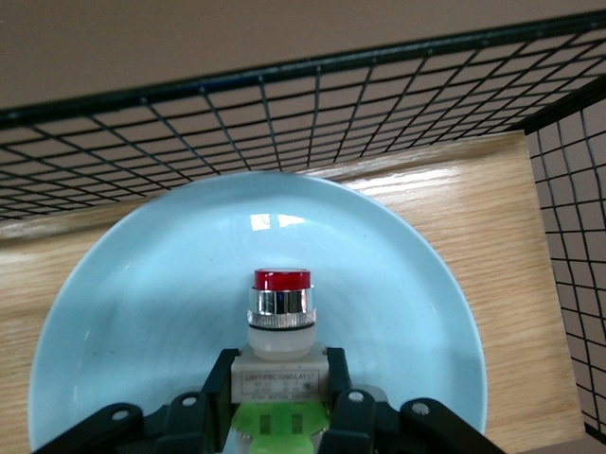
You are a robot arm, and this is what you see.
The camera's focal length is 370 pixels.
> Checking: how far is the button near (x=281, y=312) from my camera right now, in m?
Depth: 0.145 m.
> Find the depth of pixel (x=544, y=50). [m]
It's about 0.096 m away.
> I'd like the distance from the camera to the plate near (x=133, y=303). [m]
Maybe 0.164 m.
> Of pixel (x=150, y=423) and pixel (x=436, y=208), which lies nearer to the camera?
Should be pixel (x=150, y=423).
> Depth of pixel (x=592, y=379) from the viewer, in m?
Around 0.185 m.
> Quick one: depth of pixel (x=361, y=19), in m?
Estimated at 0.330 m.
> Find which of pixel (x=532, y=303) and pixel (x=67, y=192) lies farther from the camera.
Pixel (x=532, y=303), it's more distant.
